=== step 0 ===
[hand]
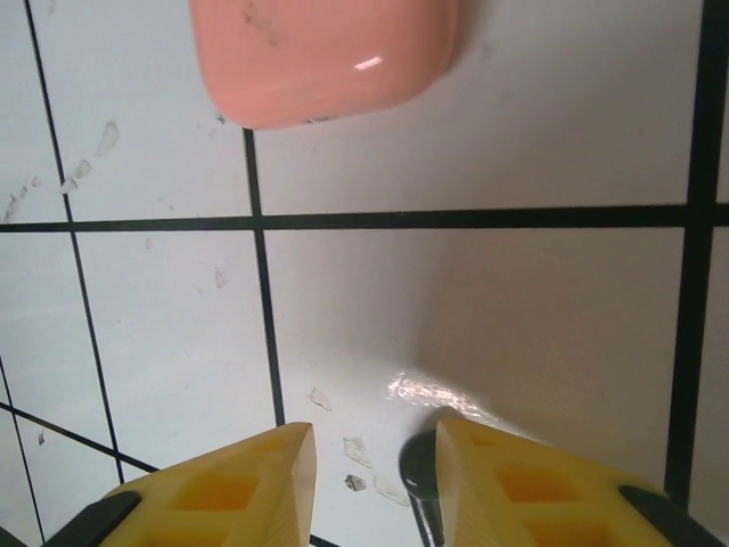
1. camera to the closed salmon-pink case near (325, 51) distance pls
Around 83 mm.
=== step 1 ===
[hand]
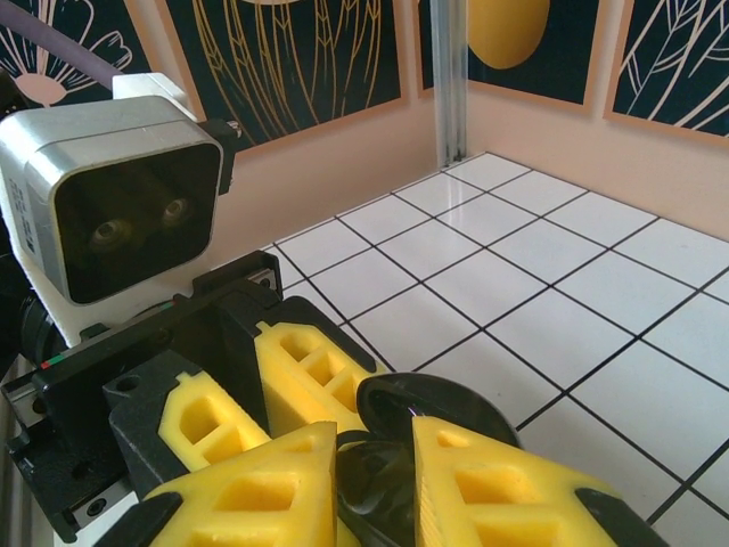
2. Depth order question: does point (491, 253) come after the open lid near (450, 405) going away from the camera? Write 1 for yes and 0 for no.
1
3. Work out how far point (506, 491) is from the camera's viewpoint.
It's 71 mm away.
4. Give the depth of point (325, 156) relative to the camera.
Close to 701 mm.
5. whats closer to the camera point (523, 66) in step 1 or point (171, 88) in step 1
Point (171, 88) in step 1.
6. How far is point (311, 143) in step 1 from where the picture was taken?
The depth is 679 mm.
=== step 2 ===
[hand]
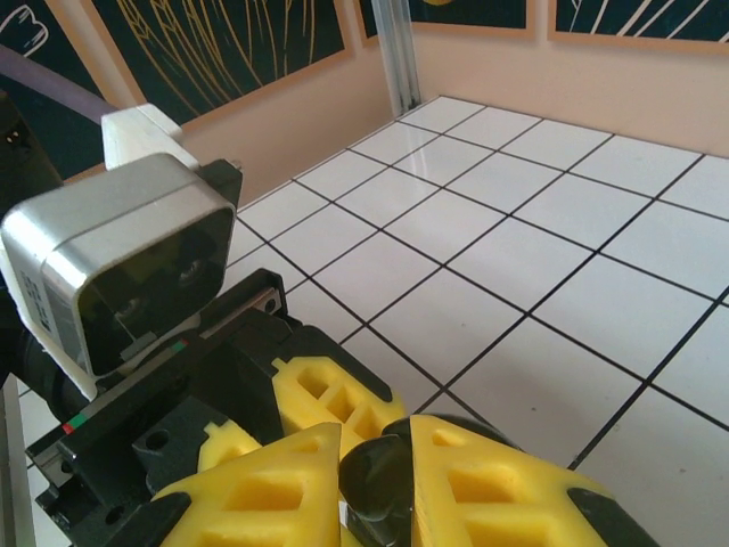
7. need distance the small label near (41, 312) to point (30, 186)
About 86 mm, straight-line.
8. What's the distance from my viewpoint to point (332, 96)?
That's 723 mm.
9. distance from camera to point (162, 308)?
It's roughly 109 mm from the lens.
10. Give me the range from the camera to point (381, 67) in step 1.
I'd say 685 mm.
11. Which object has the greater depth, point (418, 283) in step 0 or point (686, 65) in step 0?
I think point (418, 283) in step 0.
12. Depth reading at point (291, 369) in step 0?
Roughly 130 mm from the viewpoint.
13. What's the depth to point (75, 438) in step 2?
The depth is 116 mm.
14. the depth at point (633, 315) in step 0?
83 mm from the camera.
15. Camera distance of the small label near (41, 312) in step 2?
Its depth is about 95 mm.
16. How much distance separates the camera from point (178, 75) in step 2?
I'd estimate 579 mm.
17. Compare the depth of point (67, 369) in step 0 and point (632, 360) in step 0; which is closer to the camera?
Should be point (632, 360) in step 0.
